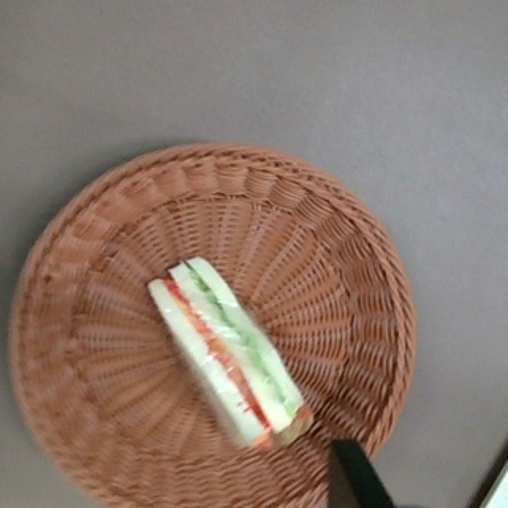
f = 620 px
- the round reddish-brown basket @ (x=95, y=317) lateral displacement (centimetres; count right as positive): -9
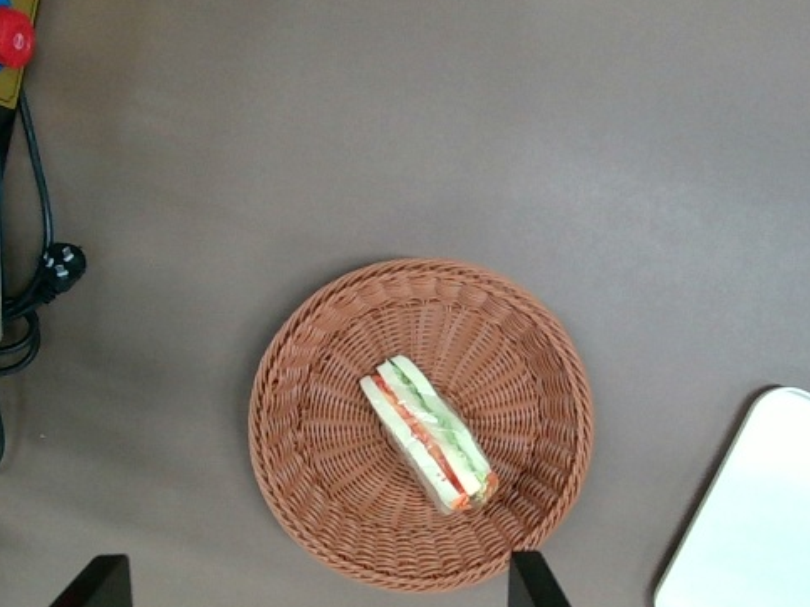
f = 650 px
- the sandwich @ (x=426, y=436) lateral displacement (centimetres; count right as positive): 3
